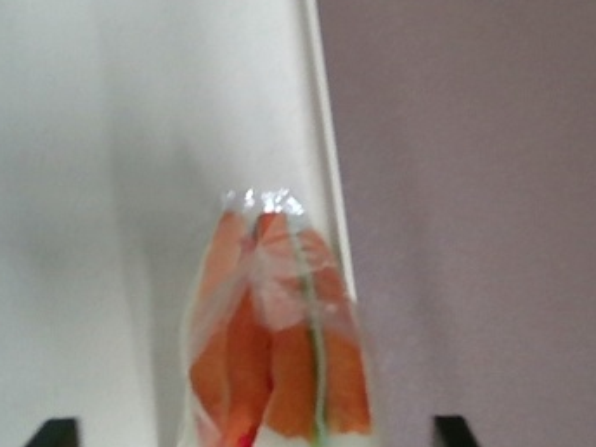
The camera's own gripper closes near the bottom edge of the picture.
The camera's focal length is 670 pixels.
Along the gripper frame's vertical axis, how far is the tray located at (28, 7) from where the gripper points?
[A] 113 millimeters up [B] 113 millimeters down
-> A
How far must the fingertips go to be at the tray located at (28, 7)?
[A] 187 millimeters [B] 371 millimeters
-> A
